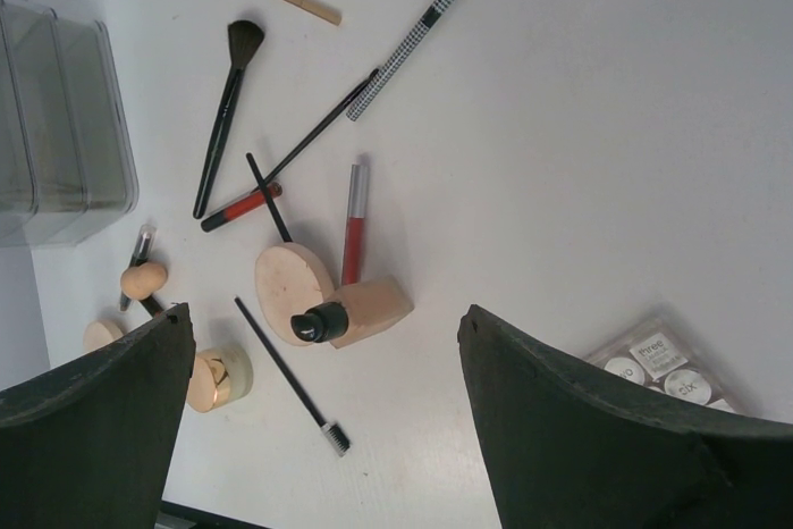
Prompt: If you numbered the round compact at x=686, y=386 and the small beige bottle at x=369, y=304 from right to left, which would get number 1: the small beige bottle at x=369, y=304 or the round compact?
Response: the round compact

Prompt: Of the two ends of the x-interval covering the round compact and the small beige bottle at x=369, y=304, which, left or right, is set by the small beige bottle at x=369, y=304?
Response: left

